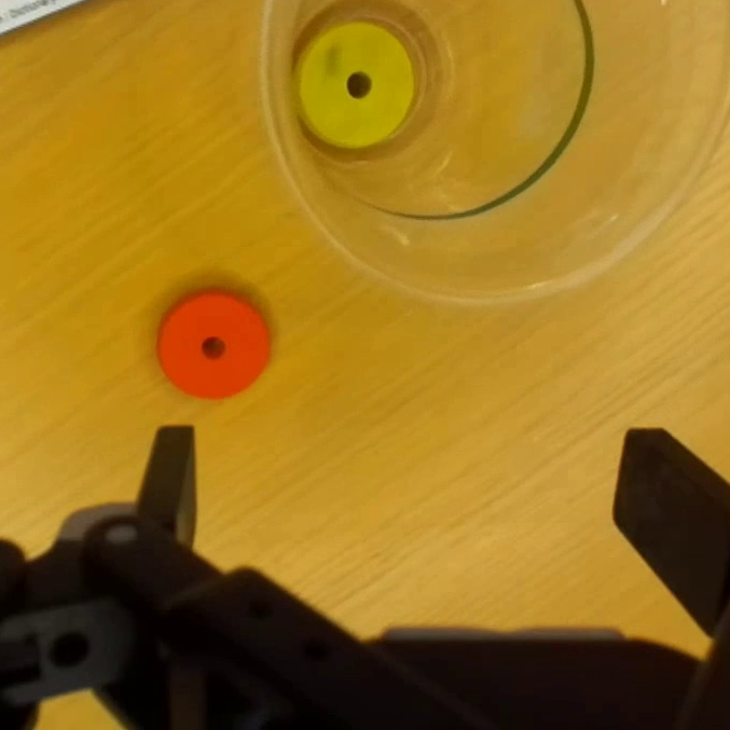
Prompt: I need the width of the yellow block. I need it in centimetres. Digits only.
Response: 3.7

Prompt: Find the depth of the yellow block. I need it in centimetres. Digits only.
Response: 24.2

